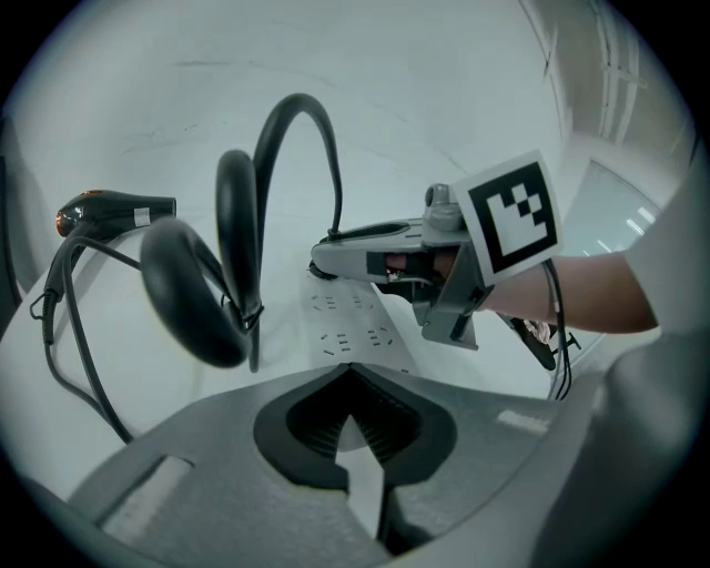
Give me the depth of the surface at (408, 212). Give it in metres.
Judging by eye, the surface at (408, 212) is 0.528 m from the camera.
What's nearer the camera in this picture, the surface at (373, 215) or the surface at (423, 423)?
Weighing the surface at (373, 215) against the surface at (423, 423) for camera distance, the nearer is the surface at (423, 423).
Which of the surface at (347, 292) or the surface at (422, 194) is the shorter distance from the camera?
Comparing the surface at (347, 292) with the surface at (422, 194), the nearer to the camera is the surface at (347, 292).
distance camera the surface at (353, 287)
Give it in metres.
From where the picture was taken, the surface at (353, 287) is about 0.195 m away.
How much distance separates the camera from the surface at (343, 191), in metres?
In this image, the depth of the surface at (343, 191) is roughly 0.395 m.
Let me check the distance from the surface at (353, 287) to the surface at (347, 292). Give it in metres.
Measured in 3D, the distance from the surface at (353, 287) to the surface at (347, 292) is 0.010 m.
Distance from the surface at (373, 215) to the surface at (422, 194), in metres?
The surface at (373, 215) lies at a distance from the surface at (422, 194) of about 0.196 m.
